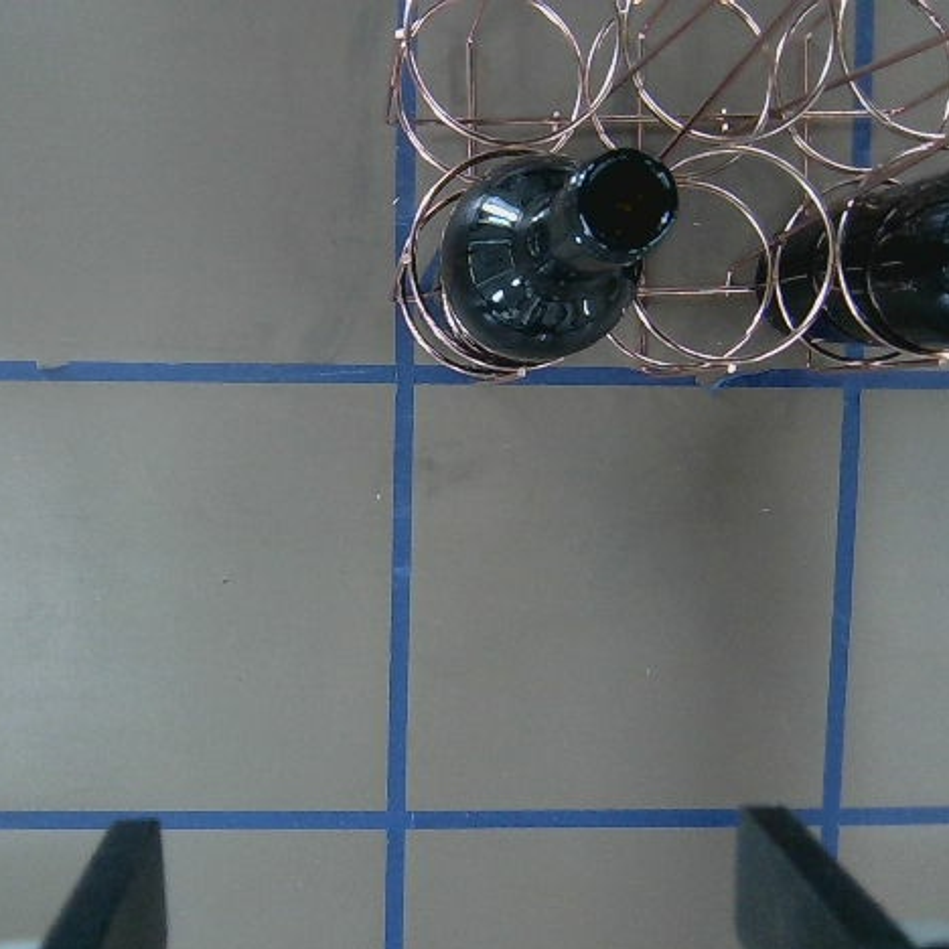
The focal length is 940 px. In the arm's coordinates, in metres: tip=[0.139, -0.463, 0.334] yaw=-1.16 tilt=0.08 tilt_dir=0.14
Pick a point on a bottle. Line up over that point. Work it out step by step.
Bottle: pixel (534, 303)
Where the gripper would land: (386, 585)
Offset right in the image ≈ 0.046 m
Offset up in the image ≈ 0.116 m
Image right, in the arm's axes = (cos(yaw), sin(yaw)) = (cos(-1.16), sin(-1.16)) = (0.399, -0.917)
Image up, in the arm's axes = (-sin(yaw), cos(yaw)) = (0.917, 0.399)
Move = offset right × image right + offset up × image up = 0.046 × (0.399, -0.917) + 0.116 × (0.917, 0.399) = (0.125, 0.004) m
Goal = tip + move = (0.139, -0.463) + (0.125, 0.004) = (0.264, -0.459) m
Length of the move = √(0.125² + 0.004²) = 0.125 m
Lined up to begin with (within 0.02 m)? 0.125 ≥ 0.02, so no
